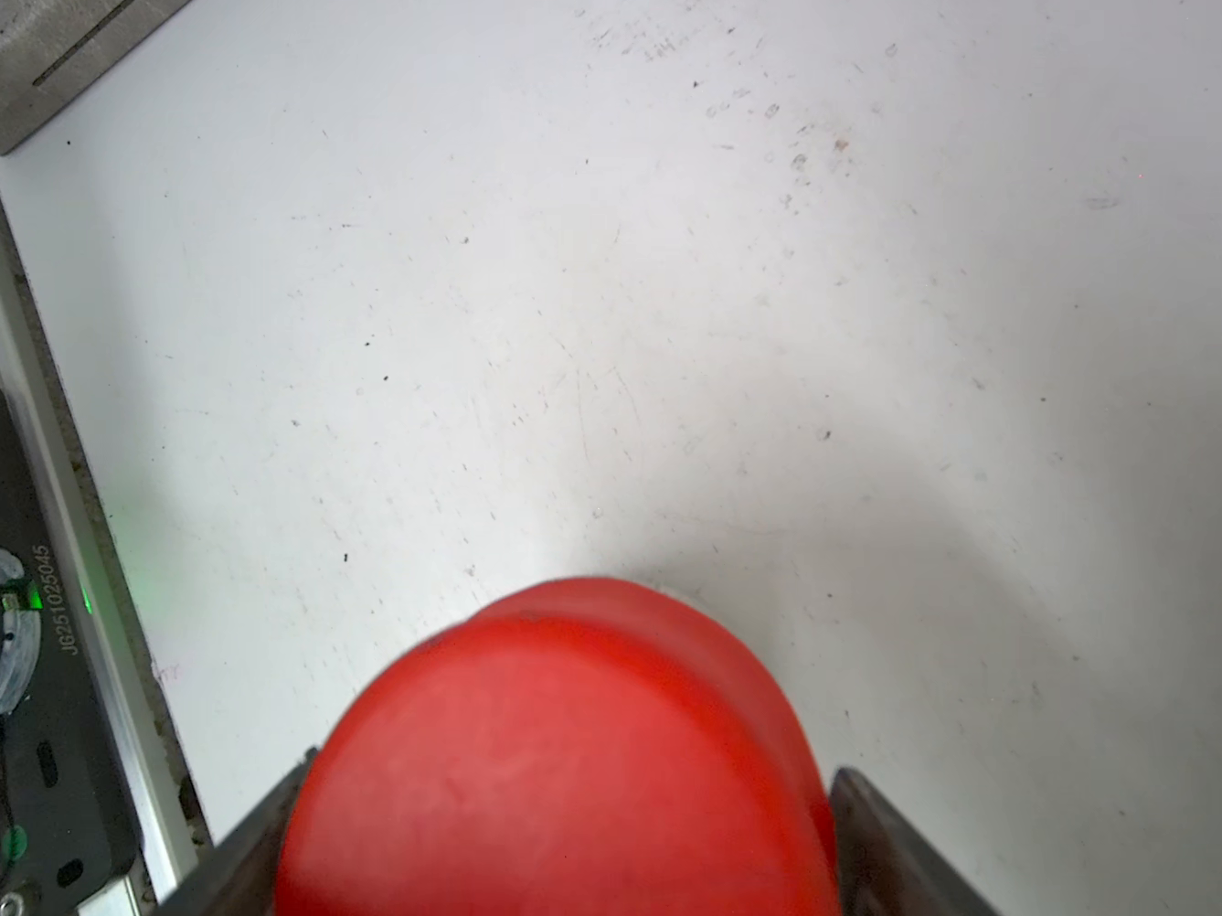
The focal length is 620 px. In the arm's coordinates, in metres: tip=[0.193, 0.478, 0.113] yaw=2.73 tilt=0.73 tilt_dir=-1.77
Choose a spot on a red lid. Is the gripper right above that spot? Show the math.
Red lid: at (559, 827)
Spot straight below the gripper: (573, 803)
Gap right in the picture ≈ 0.004 m
Gap up in the picture ≈ 0.006 m, ignoring height (the point only appears below the landing spot because of the viewpoint)
Picture right, in the arm's axes = (cos(yaw), sin(yaw)) = (cos(2.73), sin(2.73)) = (-0.916, 0.400)
Picture up, in the arm's axes = (-sin(yaw), cos(yaw)) = (-0.400, -0.916)
Move = gap right × picture right + gap up × picture up = 0.004 × (-0.916, 0.400) + 0.006 × (-0.400, -0.916) = (-0.006, -0.004) m
Target = tip + move = (0.193, 0.478) + (-0.006, -0.004) = (0.187, 0.474) m
Length of the move = √((-0.006)² + (-0.004)²) = 0.007 m
Lined up (within 0.02 m)? 0.007 < 0.02, so yes
